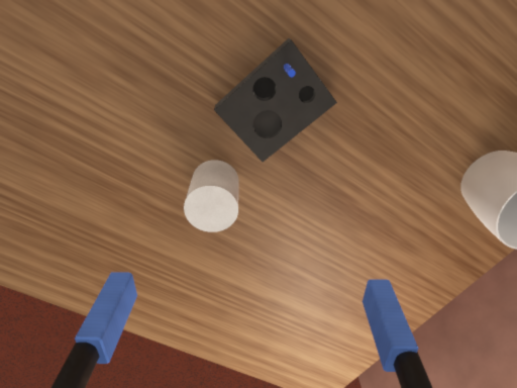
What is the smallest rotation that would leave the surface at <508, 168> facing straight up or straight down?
85 deg
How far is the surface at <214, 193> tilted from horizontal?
0 deg
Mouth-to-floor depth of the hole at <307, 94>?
0.9 centimeters
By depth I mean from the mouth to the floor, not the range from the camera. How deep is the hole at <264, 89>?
1.3 centimeters
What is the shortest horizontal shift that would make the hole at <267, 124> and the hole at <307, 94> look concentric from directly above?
4.7 centimeters
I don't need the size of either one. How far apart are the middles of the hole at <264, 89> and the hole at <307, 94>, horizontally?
4.0 centimeters
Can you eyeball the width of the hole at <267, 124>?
2.8 centimeters
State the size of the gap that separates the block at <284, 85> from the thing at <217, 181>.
3.3 centimeters
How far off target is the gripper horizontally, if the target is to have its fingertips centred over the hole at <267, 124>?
2.5 centimeters
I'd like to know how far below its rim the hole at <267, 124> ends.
0.6 centimeters
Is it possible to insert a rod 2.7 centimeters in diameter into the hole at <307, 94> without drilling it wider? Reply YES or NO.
NO
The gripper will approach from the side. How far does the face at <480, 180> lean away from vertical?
8 deg
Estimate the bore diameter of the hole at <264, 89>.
2.2 centimeters
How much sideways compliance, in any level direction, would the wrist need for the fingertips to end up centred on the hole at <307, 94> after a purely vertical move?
6.1 centimeters
